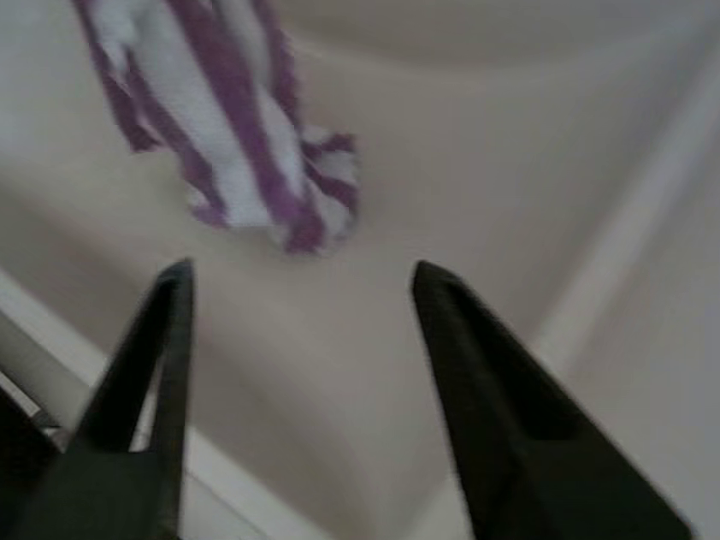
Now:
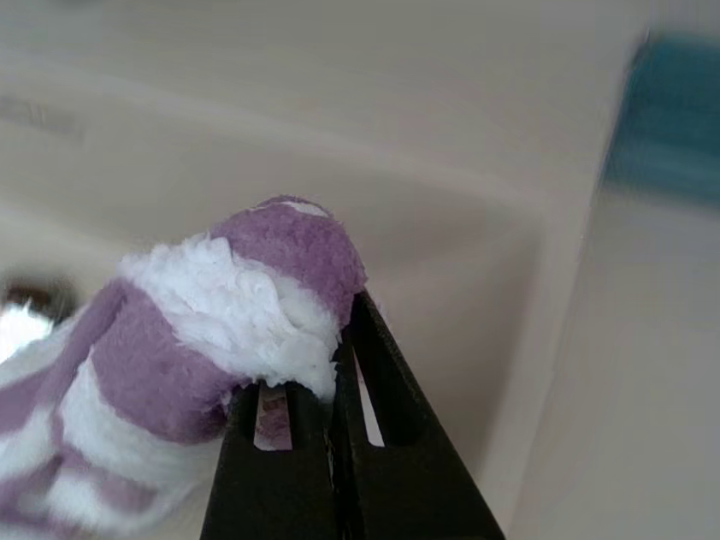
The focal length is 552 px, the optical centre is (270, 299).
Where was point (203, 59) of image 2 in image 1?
out of view
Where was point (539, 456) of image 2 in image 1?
[676, 207]
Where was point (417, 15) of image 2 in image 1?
out of view
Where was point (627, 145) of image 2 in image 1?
out of view
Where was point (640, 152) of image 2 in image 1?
out of view
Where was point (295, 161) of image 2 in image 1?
out of view
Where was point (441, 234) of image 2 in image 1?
out of view
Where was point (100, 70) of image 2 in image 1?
out of view
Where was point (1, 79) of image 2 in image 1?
out of view
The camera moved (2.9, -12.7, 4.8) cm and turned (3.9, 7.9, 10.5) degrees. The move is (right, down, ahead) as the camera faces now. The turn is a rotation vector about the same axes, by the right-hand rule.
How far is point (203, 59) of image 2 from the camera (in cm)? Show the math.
In image 1: out of view, so can't triangulate
Estimated depth ≈ 27.8 cm
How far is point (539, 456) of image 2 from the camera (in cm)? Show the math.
In image 1: (676, 207)
Lens distortion: small
Corrected for the turn = (676, 207) rotated by (-3.9, -7.9, -10.5) degrees = (548, 192)
Parallax in y = 192 − 456 = -264 px
Pixels from centre = 192 − 299 = -107 px
Depth = (focal length × move down − pixels from centre × move ahead) / parallax = (552 × (-12.7) − (-107) × 4.8) / (-264) = (-7010.4 − (-513.6)) / (-264) = -6496.8 / (-264) = 24.6 cm
